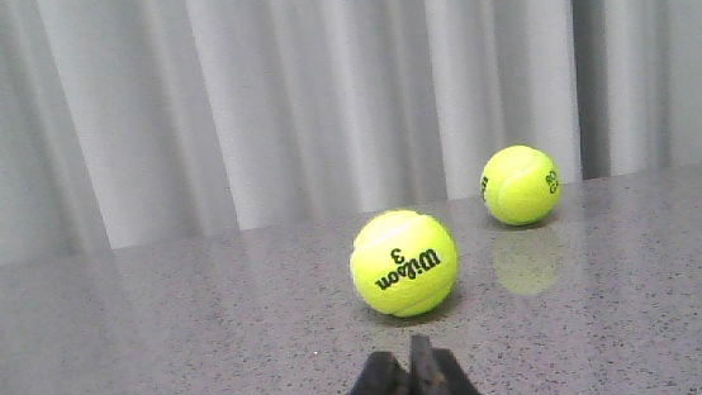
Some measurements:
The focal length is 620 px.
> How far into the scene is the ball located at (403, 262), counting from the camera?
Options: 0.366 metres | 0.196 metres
0.366 metres
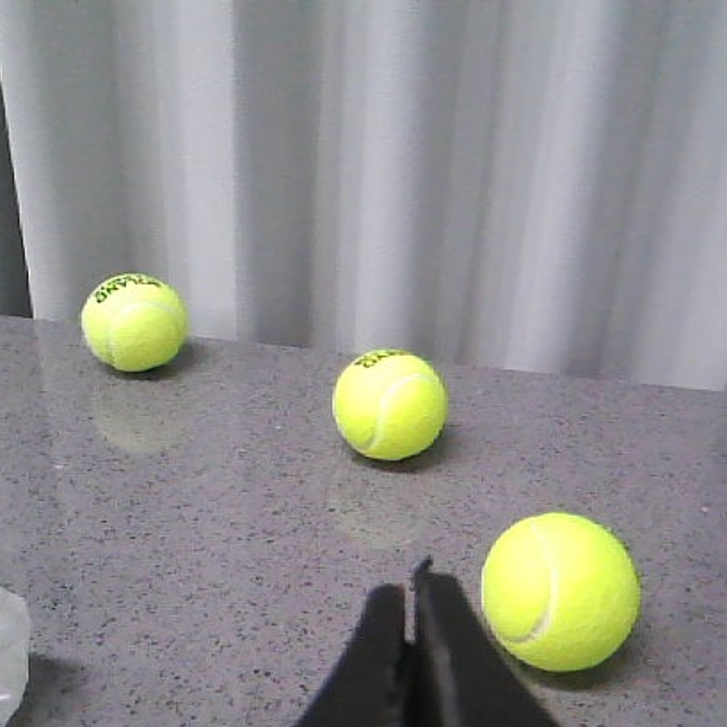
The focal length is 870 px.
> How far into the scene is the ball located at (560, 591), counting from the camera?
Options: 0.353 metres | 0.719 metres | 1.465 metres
0.353 metres
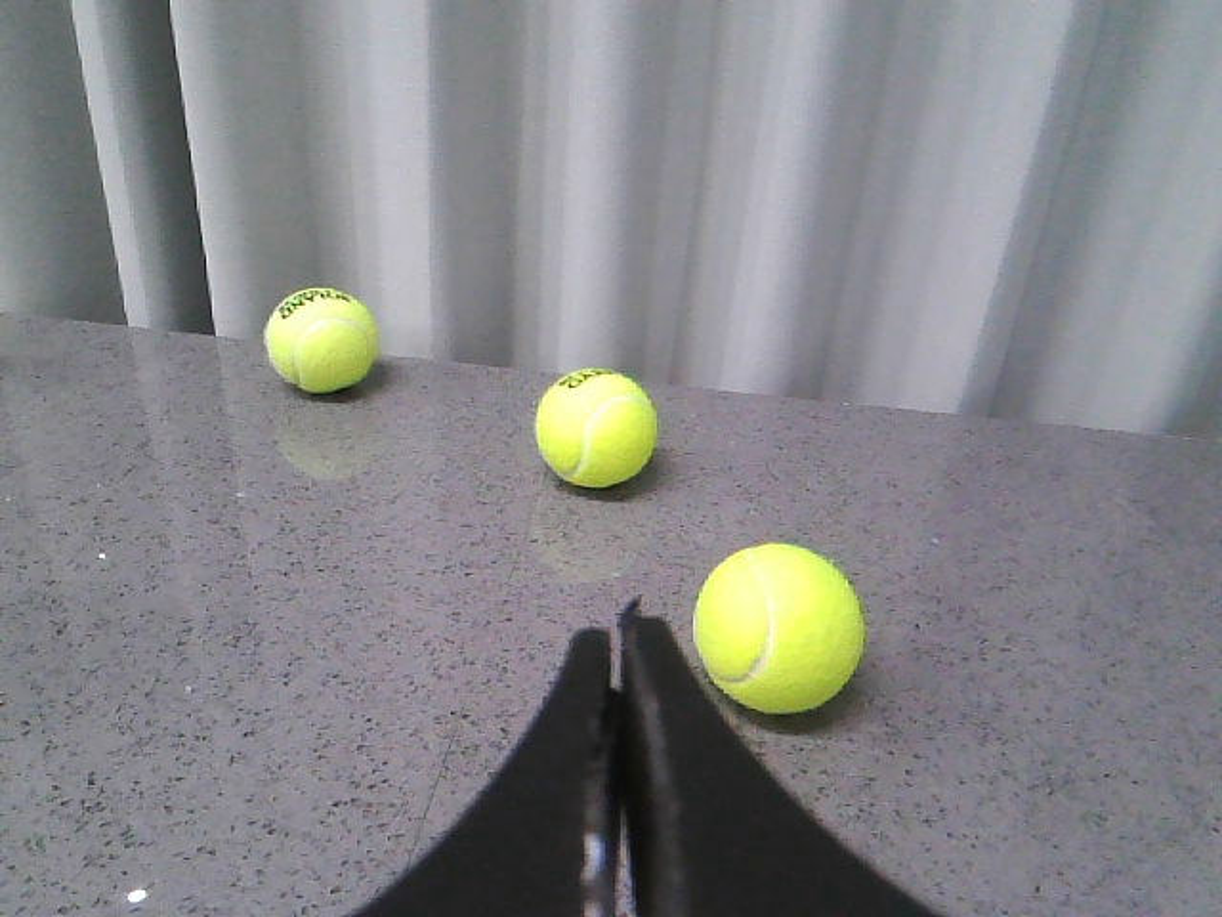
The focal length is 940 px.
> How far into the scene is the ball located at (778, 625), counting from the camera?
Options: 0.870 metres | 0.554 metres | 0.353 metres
0.353 metres
